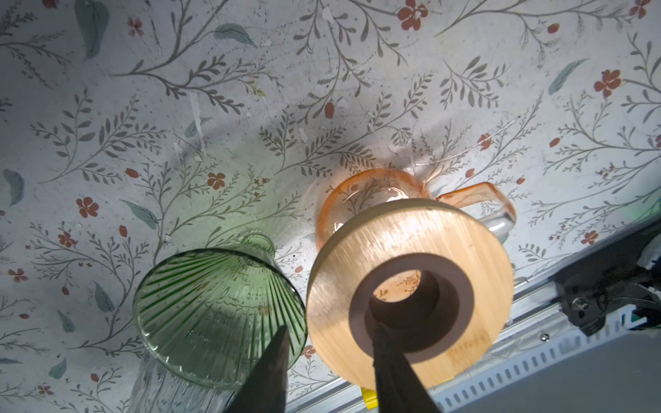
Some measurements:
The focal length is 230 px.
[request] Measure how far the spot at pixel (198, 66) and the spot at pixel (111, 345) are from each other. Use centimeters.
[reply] 26.1 centimeters
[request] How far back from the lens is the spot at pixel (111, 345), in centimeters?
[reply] 22.8 centimeters
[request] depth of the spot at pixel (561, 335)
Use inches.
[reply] 10.3 inches
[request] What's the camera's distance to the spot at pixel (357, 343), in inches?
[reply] 4.5 inches
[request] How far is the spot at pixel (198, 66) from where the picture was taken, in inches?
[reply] 6.3 inches
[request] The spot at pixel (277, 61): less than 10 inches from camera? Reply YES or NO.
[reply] YES
